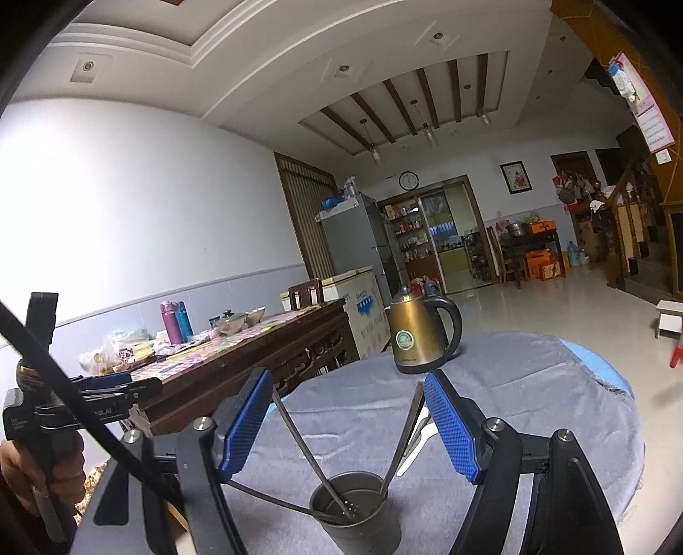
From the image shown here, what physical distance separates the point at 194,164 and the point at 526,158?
495.7cm

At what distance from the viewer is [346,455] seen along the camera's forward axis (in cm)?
41.1

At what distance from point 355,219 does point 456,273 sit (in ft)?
8.499

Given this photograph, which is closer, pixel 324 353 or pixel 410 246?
pixel 324 353

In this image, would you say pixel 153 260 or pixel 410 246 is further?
pixel 410 246

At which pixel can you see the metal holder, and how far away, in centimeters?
(354, 508), 22.3 centimeters

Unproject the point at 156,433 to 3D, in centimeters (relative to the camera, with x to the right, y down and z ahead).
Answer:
(-40.5, 28.2, 39.6)

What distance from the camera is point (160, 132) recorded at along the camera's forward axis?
1348 millimetres

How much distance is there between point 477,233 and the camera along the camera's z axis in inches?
170.41

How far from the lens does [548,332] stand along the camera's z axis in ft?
5.429

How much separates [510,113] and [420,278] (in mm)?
3496

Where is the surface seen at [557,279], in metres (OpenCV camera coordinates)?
(3.095, -0.313, 2.926)

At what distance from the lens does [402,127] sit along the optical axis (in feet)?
10.648

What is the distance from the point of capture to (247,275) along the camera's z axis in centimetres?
207.9

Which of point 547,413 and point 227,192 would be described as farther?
point 227,192

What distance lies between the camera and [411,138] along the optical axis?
3.570 metres

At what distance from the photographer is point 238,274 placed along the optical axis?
1984 mm

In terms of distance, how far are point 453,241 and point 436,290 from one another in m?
1.051
